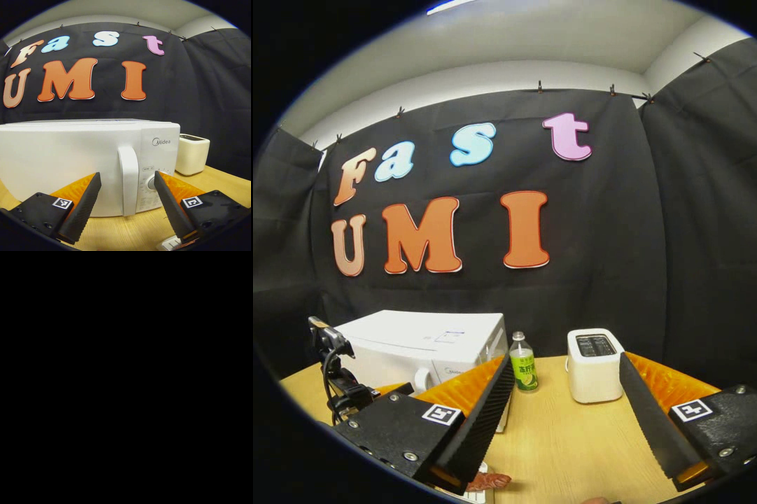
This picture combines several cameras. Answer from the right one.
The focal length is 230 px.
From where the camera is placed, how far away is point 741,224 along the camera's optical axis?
0.38m

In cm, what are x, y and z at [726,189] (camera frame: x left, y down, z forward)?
(-68.7, -24.8, 42.7)

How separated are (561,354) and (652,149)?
1112 mm

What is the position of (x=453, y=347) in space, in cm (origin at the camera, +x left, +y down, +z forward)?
(10.3, 19.0, 36.6)

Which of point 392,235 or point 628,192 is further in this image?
point 392,235

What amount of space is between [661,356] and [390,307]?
1.20m

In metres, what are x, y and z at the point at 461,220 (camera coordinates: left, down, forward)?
(0.169, -0.134, 0.834)

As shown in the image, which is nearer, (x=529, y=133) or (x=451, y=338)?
(x=451, y=338)

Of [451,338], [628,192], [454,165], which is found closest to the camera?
[451,338]

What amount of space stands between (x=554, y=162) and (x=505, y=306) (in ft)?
2.13

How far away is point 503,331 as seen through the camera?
1.840 feet

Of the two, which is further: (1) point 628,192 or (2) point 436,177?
(2) point 436,177

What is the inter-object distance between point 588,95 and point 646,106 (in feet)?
1.09

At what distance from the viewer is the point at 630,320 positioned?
0.73 meters

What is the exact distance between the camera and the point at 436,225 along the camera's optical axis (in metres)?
0.85

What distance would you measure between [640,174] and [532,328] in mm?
827

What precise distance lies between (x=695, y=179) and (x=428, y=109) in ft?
4.12

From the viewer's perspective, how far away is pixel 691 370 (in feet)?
1.64

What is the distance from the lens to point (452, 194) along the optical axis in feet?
2.77

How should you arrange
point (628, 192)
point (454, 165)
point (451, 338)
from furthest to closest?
point (454, 165), point (628, 192), point (451, 338)

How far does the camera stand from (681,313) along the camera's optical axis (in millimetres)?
616

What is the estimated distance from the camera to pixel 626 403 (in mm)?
355

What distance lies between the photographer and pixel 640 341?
2.342 ft
